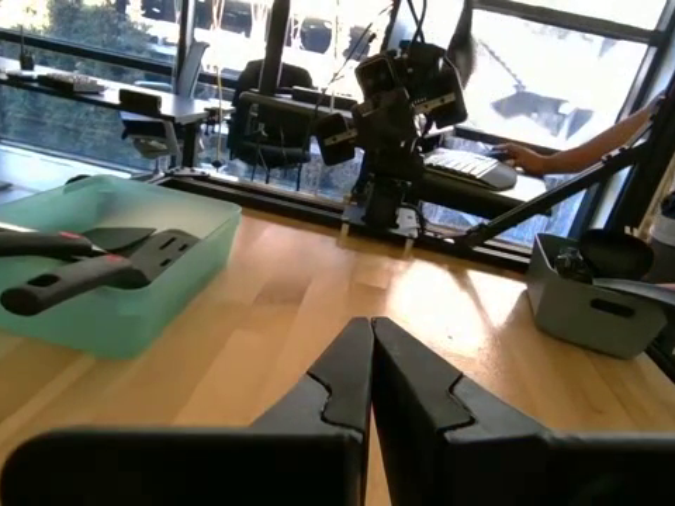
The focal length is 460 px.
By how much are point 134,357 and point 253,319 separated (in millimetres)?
122

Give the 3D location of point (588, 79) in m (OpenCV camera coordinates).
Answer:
(1.732, -1.200, 3.184)

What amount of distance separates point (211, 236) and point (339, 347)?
0.399 metres

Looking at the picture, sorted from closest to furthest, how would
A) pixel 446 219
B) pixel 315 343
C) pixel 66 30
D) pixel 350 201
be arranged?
pixel 315 343 → pixel 350 201 → pixel 446 219 → pixel 66 30

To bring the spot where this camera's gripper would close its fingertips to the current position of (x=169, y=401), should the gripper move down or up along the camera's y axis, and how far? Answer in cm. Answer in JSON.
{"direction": "down", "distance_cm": 8.6}

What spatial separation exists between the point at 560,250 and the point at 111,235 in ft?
1.978

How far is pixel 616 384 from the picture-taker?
477 mm

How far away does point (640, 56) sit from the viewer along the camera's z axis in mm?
3085

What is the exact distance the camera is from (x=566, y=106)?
327.7 cm

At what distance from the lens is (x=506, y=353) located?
491mm

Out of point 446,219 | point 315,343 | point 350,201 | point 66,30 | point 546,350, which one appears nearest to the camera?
point 315,343

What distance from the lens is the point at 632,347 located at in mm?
524

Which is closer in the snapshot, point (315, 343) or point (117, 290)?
point (117, 290)

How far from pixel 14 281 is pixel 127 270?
0.089m

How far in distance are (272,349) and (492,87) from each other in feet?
11.080

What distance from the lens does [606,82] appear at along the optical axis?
125.02 inches

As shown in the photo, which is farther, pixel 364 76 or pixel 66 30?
pixel 66 30

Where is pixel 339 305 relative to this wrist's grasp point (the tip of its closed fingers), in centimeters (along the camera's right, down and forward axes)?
(-0.5, 3.9, 40.2)

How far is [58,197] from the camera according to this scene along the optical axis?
50.0 cm

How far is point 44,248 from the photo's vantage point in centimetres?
35.0

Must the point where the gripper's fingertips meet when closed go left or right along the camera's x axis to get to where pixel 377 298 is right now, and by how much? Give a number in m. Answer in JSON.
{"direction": "right", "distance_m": 0.041}

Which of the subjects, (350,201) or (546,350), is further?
(350,201)

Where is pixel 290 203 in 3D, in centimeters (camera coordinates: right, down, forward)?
(-8.2, -8.6, 78.7)

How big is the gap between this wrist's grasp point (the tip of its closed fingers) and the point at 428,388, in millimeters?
40

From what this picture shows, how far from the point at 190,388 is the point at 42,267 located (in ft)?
0.495

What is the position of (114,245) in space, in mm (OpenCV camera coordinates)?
(-250, -9, 501)

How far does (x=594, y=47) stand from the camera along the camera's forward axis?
3.099m
